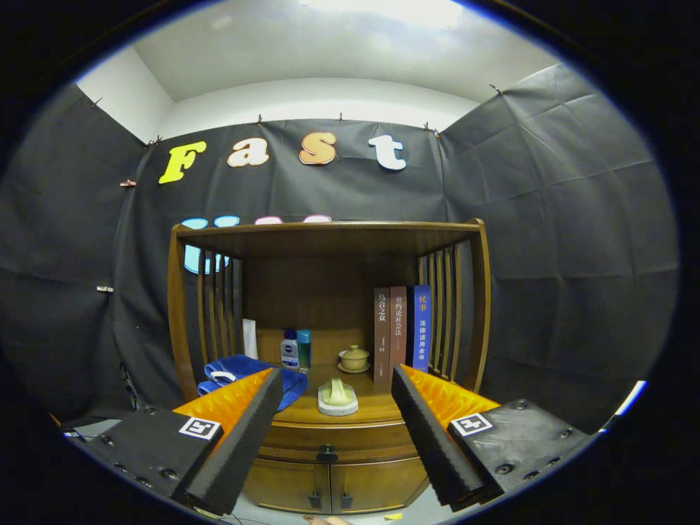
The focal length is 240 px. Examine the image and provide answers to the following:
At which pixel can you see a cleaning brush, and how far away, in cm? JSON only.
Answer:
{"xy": [337, 397], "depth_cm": 35.9}

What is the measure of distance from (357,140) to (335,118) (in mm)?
297

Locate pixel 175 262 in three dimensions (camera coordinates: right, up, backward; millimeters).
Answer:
(-298, 4, -330)

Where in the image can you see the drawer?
(337, 442)

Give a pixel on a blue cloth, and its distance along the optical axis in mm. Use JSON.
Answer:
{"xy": [243, 368], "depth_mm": 421}

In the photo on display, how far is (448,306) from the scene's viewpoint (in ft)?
1.623

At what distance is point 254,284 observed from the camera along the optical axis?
2.235 feet

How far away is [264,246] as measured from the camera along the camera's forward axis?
49.5cm

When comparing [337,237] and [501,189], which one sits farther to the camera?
[501,189]

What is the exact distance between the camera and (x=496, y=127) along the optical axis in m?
0.829

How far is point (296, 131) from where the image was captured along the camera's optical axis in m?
1.121

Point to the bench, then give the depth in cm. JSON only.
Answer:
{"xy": [367, 412], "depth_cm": 35.5}

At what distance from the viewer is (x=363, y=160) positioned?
111.6 cm

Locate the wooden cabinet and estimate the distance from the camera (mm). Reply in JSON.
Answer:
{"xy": [330, 350], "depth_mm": 663}

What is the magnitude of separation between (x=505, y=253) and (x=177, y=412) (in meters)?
1.057

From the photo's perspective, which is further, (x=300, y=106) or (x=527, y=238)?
(x=300, y=106)

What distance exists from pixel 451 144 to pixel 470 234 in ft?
3.700

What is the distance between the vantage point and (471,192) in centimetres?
102.6

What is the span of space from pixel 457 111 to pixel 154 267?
237.9 cm

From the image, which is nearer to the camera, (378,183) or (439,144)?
(378,183)

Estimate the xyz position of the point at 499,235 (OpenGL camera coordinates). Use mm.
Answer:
(639, 137, -873)

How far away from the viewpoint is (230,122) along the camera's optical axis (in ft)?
3.787
